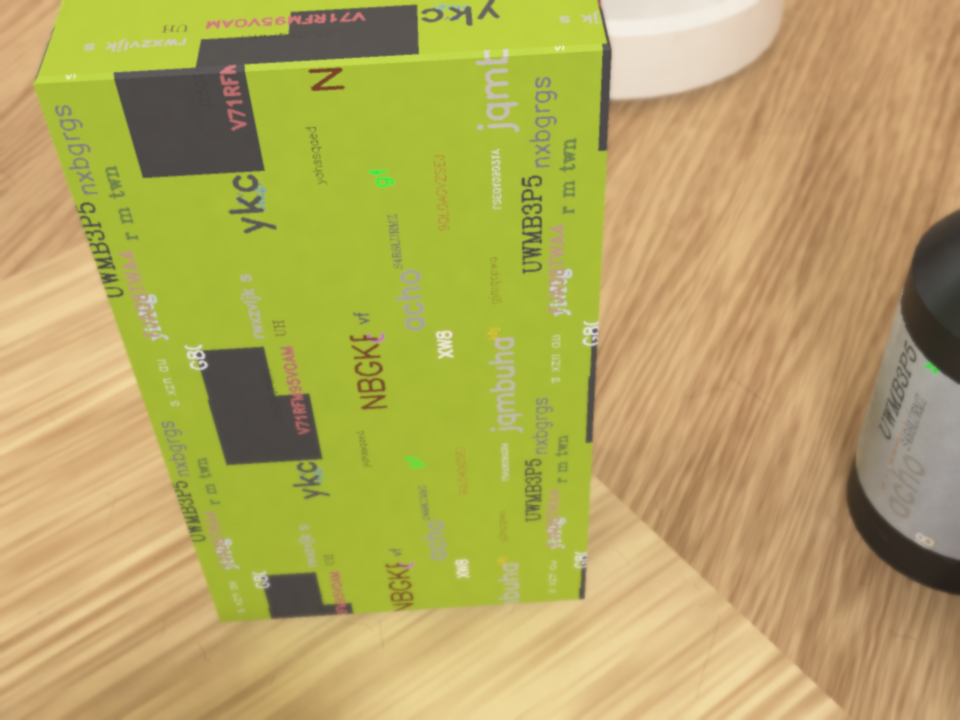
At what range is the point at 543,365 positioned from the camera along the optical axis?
0.26 m

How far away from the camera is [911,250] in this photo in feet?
1.34

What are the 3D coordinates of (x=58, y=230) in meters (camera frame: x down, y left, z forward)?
(-0.045, 0.148, 0.432)

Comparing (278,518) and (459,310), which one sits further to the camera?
(278,518)

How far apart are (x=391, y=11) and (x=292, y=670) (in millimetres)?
172

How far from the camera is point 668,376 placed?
1.227 feet

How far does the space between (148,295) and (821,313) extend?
232 mm

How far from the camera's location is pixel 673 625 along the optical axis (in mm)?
314

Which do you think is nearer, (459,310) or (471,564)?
(459,310)

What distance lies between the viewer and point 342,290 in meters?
0.24

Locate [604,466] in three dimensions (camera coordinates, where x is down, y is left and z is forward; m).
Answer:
(0.030, -0.036, 0.351)

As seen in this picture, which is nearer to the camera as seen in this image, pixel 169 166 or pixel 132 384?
pixel 169 166

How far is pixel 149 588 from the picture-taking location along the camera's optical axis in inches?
12.88

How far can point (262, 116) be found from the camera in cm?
20.7

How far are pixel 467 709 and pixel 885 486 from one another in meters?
0.12

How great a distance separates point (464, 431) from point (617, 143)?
217mm

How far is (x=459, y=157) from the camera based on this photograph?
21.5 cm

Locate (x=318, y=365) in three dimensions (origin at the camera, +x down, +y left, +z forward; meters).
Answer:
(0.001, 0.033, 0.251)

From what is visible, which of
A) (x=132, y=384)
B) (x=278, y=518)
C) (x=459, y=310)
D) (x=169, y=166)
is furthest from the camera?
(x=132, y=384)

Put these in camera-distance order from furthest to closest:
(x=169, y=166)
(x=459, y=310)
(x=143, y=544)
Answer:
1. (x=143, y=544)
2. (x=459, y=310)
3. (x=169, y=166)

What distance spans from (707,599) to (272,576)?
0.366 ft

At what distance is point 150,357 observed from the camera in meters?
0.25

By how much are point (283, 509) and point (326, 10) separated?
122 mm
